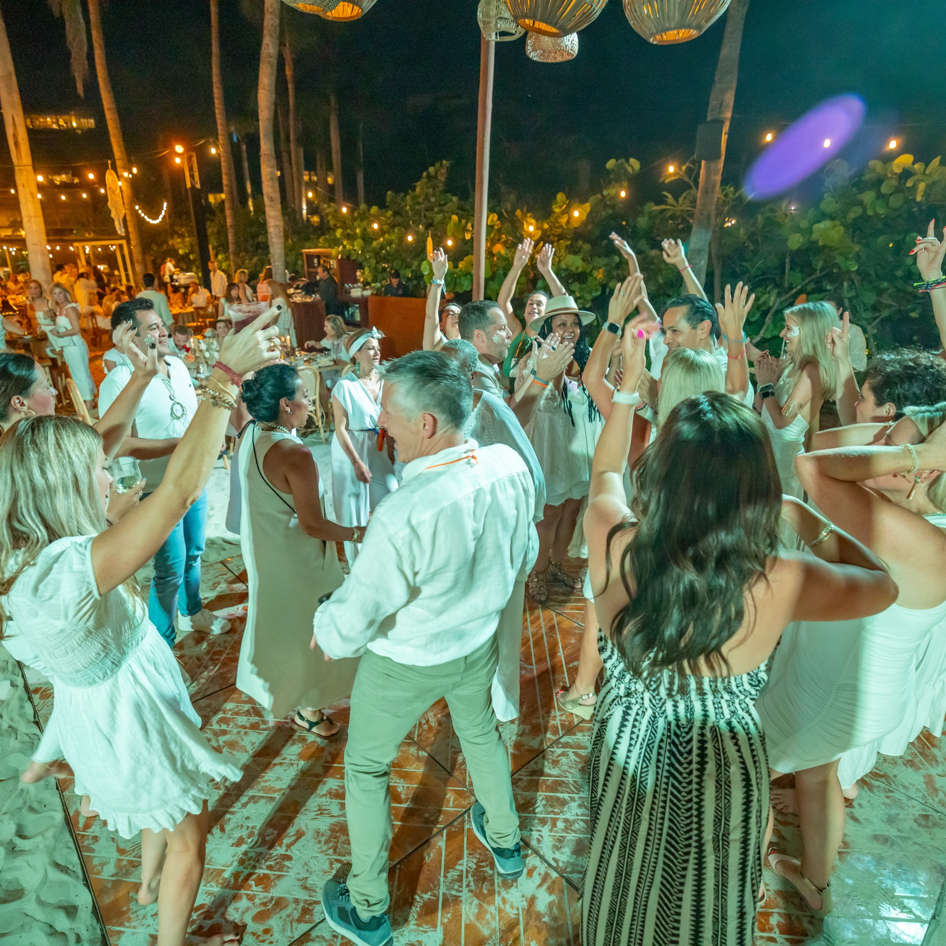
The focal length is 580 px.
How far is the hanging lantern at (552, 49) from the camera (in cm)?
335.0
